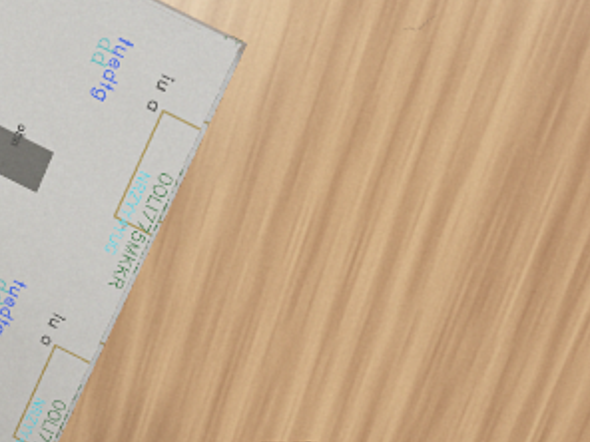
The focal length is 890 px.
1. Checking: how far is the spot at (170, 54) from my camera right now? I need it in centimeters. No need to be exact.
20 cm
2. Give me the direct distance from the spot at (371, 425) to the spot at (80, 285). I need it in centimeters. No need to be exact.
8 cm
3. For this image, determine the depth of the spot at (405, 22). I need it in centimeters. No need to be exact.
21 cm
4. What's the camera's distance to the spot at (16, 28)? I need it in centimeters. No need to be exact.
20 cm
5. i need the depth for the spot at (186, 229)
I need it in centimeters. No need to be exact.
22 cm
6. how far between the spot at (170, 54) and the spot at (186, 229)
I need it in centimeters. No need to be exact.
5 cm
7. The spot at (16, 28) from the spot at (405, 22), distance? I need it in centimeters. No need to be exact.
9 cm
